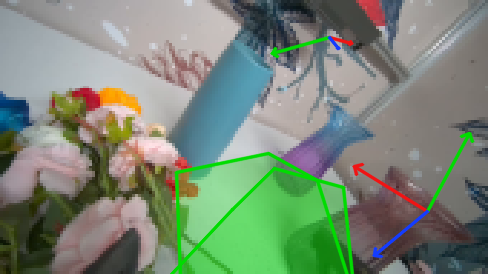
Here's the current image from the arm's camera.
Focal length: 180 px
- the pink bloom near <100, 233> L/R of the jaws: Left.
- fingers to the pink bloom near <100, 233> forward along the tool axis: 27 mm.
